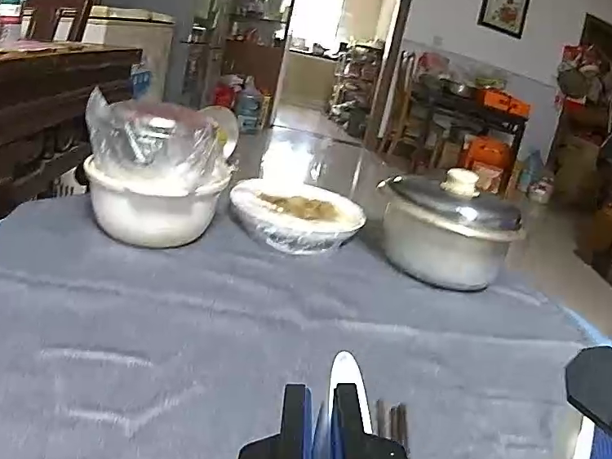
the metal pot near (450, 237) depth from viewpoint: 61.1 centimetres
the metal pot near (450, 237)_width: 18.9 centimetres
the grey cloth near (69, 377) z-depth: 34.9 centimetres
